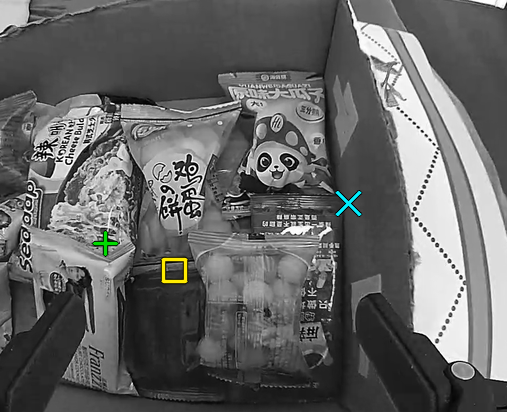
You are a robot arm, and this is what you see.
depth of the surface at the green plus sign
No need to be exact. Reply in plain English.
Its depth is about 0.22 m.
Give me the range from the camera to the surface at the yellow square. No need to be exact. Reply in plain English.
It's 0.22 m away.
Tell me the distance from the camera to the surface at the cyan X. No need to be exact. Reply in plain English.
It's 0.20 m away.
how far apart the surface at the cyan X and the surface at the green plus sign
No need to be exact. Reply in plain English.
Roughly 0.16 m.
